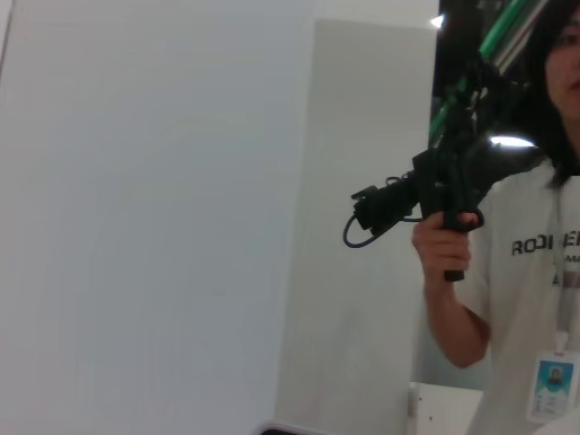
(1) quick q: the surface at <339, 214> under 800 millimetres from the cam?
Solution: No.
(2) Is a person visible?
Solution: Yes.
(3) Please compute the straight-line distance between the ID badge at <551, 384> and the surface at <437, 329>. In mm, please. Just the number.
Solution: 168
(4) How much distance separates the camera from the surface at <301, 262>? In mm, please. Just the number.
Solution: 1820
